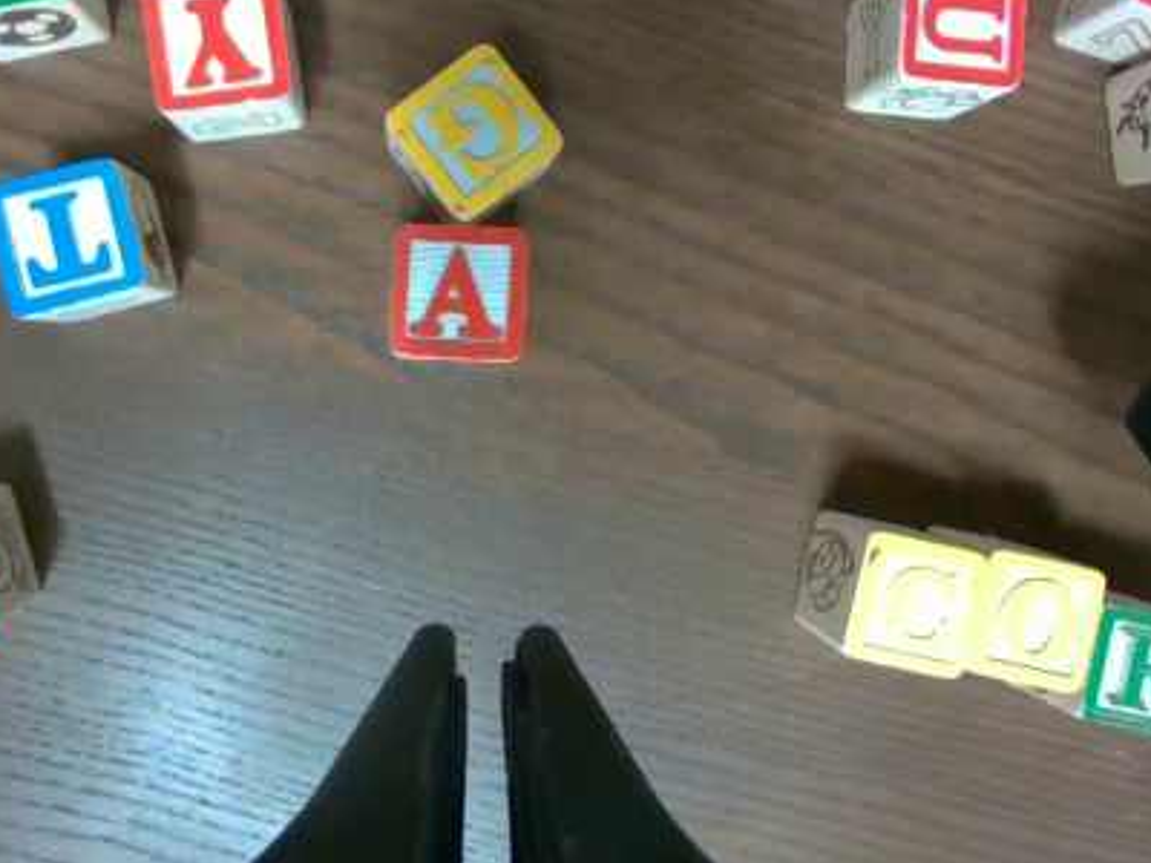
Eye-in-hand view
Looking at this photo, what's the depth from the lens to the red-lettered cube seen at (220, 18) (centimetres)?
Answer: 20.7
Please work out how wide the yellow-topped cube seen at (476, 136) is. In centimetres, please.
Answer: 3.2
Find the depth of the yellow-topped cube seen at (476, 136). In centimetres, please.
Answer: 21.1
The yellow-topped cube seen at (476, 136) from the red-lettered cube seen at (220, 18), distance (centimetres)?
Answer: 6.2
